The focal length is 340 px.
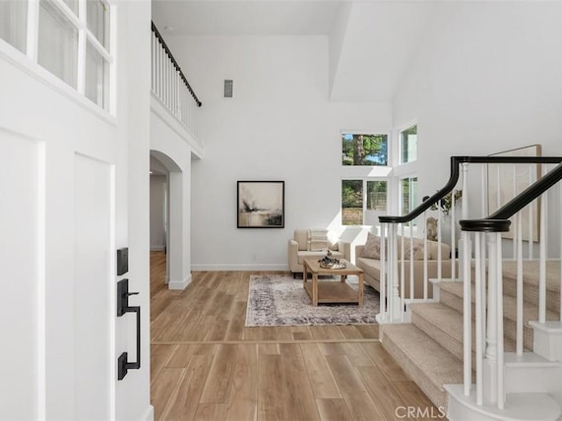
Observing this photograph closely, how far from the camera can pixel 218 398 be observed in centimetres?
221

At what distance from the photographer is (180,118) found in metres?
5.28

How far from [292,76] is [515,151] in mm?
4730

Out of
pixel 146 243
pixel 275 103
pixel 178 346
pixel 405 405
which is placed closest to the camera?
pixel 146 243

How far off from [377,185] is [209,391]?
6.07 meters

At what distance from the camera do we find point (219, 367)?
104 inches

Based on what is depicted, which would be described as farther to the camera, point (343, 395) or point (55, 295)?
point (343, 395)

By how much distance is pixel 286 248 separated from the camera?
7.27 metres

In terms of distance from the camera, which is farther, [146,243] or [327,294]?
[327,294]

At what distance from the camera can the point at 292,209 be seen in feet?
23.8

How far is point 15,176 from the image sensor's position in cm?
69

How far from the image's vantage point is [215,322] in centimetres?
379

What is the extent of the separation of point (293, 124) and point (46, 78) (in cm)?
669

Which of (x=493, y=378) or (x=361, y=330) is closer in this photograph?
(x=493, y=378)

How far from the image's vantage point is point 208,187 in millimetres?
7142

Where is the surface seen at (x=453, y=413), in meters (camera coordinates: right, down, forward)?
(0.98, 1.16, 1.97)

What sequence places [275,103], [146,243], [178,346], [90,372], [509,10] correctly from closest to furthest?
[90,372]
[146,243]
[178,346]
[509,10]
[275,103]

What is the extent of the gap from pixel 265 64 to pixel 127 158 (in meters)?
6.57

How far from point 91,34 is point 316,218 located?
6413 mm

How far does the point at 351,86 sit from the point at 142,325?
6.36 metres

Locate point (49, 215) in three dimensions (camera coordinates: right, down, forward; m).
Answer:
(-0.56, 0.01, 0.80)

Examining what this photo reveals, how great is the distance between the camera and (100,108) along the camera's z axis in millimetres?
1109

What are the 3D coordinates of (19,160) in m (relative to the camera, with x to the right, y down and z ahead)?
(-0.56, -0.11, 0.70)
